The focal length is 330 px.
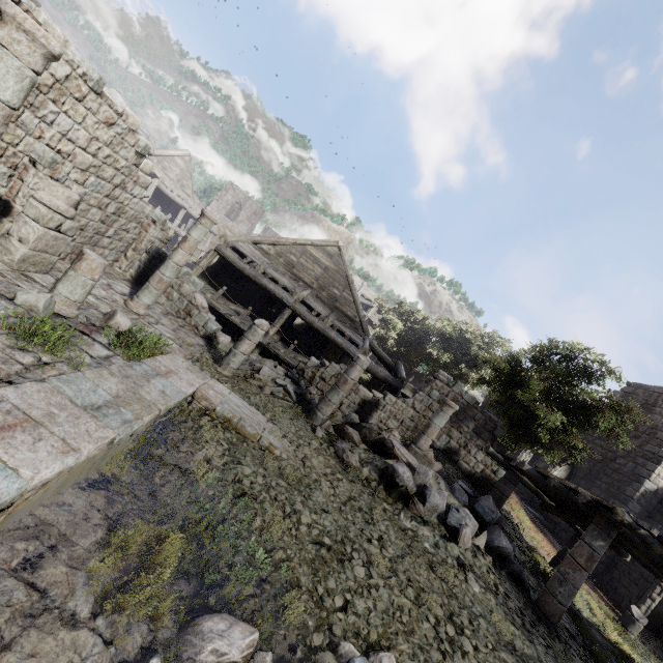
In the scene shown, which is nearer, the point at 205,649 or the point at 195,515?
the point at 205,649

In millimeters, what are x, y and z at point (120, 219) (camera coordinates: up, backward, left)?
(3783, -11156, 7095)

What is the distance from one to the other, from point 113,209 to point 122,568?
34.6 feet

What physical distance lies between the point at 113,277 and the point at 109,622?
11478 mm

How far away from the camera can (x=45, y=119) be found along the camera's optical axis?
711cm

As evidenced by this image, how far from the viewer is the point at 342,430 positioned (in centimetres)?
1105

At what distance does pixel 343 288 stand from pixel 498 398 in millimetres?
9297

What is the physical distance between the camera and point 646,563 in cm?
1000

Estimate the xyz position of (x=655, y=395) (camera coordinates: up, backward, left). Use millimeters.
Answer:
(-3519, -18312, -17883)

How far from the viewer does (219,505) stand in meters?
5.55

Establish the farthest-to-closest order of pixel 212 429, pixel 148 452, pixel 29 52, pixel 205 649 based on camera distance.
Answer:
pixel 212 429
pixel 148 452
pixel 29 52
pixel 205 649

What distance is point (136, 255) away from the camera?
12.9 m

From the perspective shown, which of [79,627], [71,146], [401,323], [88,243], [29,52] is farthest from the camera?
[401,323]

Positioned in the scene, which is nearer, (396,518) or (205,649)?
(205,649)

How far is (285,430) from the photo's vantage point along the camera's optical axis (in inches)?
371

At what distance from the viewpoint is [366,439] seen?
11.3 metres

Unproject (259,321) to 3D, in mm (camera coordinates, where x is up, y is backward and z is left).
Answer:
(332, -11188, 2430)

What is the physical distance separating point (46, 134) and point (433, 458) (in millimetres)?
14264

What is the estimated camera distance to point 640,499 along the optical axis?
52.5ft

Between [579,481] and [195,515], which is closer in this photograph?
[195,515]

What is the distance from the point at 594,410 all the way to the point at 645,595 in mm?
8414

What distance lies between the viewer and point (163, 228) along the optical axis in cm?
1312

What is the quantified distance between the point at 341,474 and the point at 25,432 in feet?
22.6
